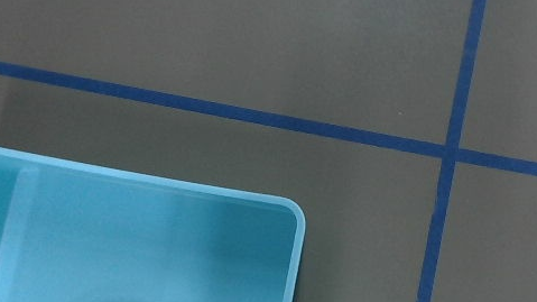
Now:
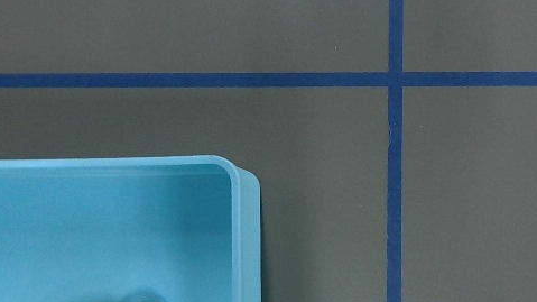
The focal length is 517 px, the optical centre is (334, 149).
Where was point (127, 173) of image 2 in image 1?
[184, 192]
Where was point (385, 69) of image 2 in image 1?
[442, 141]
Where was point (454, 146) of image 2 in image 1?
[495, 226]
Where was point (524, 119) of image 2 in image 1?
out of view
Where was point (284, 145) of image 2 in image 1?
[335, 194]
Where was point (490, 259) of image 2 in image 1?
out of view
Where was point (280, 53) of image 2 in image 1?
[348, 108]
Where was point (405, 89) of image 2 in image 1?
[458, 164]
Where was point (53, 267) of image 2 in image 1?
[95, 267]
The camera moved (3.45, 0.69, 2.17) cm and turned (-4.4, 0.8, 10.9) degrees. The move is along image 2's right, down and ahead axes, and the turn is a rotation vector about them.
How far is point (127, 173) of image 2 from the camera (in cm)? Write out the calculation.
In image 1: (184, 192)
Lens distortion: small
Without the rotation = (184, 192) rotated by (4.4, -0.8, -10.9) degrees = (184, 181)
Shift in x = 184 - 127 = 57 px
Pixels from centre = 184 - 334 = -150 px
Depth = (focal length × move right - pixels from centre × move ahead) / shift = (517 × 3.45 - (-150) × 2.17) / 57 = (1783.65 - (-325.5)) / 57 = 2109.15 / 57 = 37.0 cm
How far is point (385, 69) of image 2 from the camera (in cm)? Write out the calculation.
In image 1: (442, 141)
Lens distortion: small
Without the rotation = (442, 141) rotated by (4.4, -0.8, -10.9) degrees = (428, 82)
Shift in x = 428 - 385 = 43 px
Pixels from centre = 428 - 334 = 94 px
Depth = (focal length × move right - pixels from centre × move ahead) / shift = (517 × 3.45 - 94 × 2.17) / 43 = (1783.65 - 203.98) / 43 = 1579.67 / 43 = 36.7 cm
